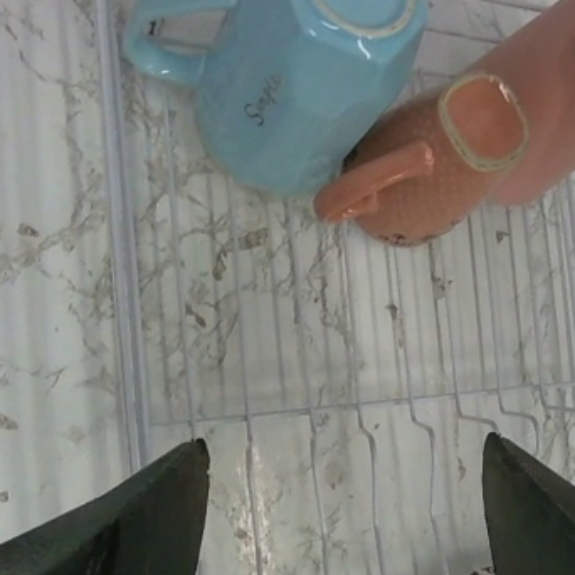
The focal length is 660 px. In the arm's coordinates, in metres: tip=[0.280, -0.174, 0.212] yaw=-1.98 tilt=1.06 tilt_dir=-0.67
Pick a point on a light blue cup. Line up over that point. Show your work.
Light blue cup: at (310, 59)
Spot straight below the gripper: (180, 457)
Gap right in the image ≈ 0.019 m
Gap up in the image ≈ 0.145 m
Image right, in the arm's axes = (cos(yaw), sin(yaw)) = (cos(-1.98), sin(-1.98)) = (-0.398, -0.917)
Image up, in the arm's axes = (-sin(yaw), cos(yaw)) = (0.917, -0.398)
Move = gap right × image right + gap up × image up = 0.019 × (-0.398, -0.917) + 0.145 × (0.917, -0.398) = (0.125, -0.075) m
Goal = tip + move = (0.280, -0.174) + (0.125, -0.075) = (0.405, -0.249) m
Distance to move = √(0.125² + (-0.075)²) = 0.146 m
Lined up before the move (within 0.02 m)? 0.146 ≥ 0.02, so no
